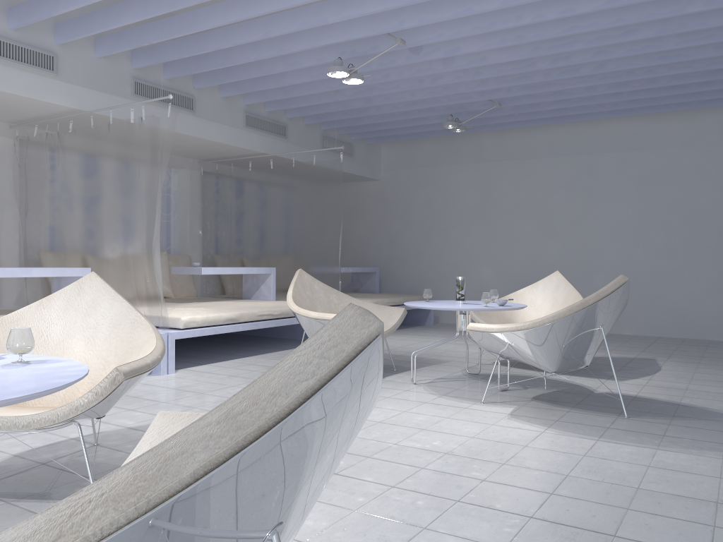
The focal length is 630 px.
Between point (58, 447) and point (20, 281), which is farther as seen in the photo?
point (20, 281)

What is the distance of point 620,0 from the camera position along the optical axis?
3.96m

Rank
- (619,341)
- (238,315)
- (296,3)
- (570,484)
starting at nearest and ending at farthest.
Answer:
(570,484)
(296,3)
(238,315)
(619,341)

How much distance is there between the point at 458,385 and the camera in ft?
13.6

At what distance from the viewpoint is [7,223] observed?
5.48 metres

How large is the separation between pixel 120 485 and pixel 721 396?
4.16 metres

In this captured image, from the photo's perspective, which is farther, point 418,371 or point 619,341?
point 619,341

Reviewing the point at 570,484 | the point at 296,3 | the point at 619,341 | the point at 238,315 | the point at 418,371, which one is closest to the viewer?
the point at 570,484

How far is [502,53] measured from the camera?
509 centimetres

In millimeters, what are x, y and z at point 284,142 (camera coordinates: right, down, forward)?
(-875, -1463, 7148)

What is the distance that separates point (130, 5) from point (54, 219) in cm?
188

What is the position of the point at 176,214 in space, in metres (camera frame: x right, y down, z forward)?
(-2.17, -0.66, 7.35)

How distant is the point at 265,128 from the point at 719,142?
4948 mm

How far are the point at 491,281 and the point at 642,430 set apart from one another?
203 inches

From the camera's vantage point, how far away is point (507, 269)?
26.4ft

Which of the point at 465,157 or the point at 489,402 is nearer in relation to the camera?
the point at 489,402

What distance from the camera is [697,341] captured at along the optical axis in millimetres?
6715

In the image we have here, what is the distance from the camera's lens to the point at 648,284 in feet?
23.6

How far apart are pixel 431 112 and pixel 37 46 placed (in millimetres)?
3930

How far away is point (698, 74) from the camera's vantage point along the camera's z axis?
5.59 m

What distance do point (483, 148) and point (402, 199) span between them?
1.33 meters

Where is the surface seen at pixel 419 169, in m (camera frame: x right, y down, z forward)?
(0.80, -1.41, 8.71)

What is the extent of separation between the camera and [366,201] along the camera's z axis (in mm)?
9154
